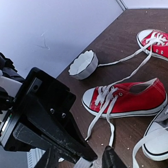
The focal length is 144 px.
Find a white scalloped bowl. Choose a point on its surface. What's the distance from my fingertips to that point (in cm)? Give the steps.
Where the fingertips would meet: pixel (79, 152), depth ≈ 9.2 cm
White scalloped bowl: pixel (83, 63), depth ≈ 56.4 cm
Forward = object depth − fingertip depth = 56.4 − 9.2 = 47.2 cm
Right of the fingertips ≈ 2.4 cm
Down from the fingertips ≈ -10.0 cm
Distance = √(forward² + right² + down²) = √(47.2² + 2.4² + (-10.0)²) = 48.3 cm
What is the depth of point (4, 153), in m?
0.615
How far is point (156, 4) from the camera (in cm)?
54.7
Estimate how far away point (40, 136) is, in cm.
12.4
